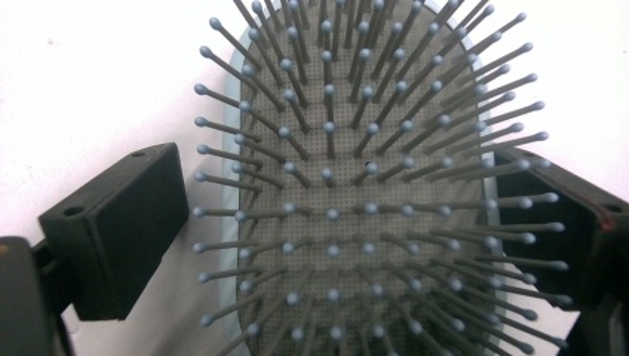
What is the depth value of the spot at (192, 166)?
Answer:
9.7 centimeters.
The hairbrush at (371, 193) is less than 4 centimeters from camera, true?
Answer:
No.
Please determine how far apart the spot at (270, 224) and the hairbrush at (371, 193) are.
Answer:
2.4 centimeters.
Q: distance between the spot at (192, 166) and the spot at (122, 111)?
Answer:
2.8 centimeters.
How far does the camera sit from the spot at (122, 111)?
Answer:
9.9 centimeters.
For this image, is the spot at (214, 301) less than 4.1 centimeters away from the camera?
Answer:
No.
